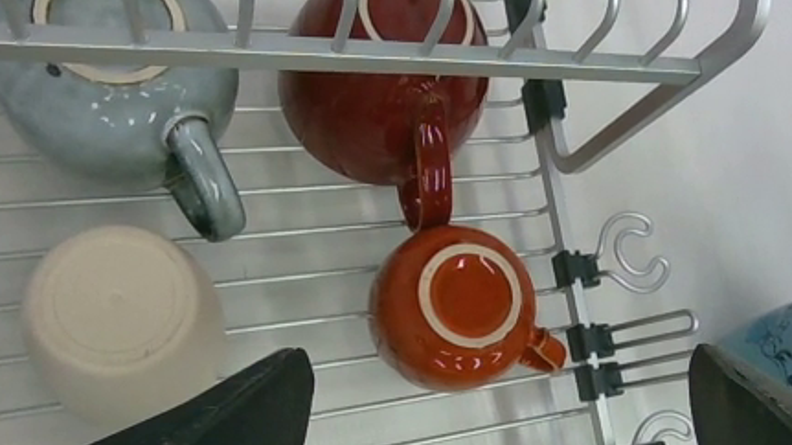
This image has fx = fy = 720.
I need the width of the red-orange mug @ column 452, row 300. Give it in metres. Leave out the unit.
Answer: 0.078
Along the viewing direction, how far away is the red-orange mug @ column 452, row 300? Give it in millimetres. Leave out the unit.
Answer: 330
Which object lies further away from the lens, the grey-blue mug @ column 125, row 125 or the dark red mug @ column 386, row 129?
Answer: dark red mug
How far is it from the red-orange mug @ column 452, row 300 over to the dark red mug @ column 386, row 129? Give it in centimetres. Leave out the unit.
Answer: 8.9
